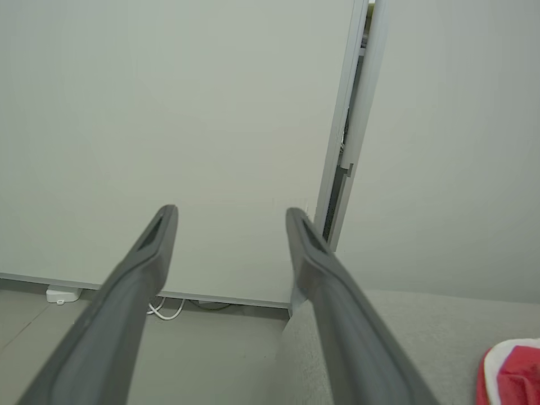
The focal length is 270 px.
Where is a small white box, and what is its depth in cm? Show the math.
Location: (59, 294)
Opposite edges: (46, 293), (79, 297)
Size in the image = √((79 - 46)² + (297 - 293)²) = 33 px
True size ≈ 10.0 cm
Depth = focal length × true size / size in the image = 270 × 10.0 / 33 = 81.8 cm
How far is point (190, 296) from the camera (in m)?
0.82
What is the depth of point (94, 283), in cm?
82.2
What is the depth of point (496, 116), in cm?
59.7
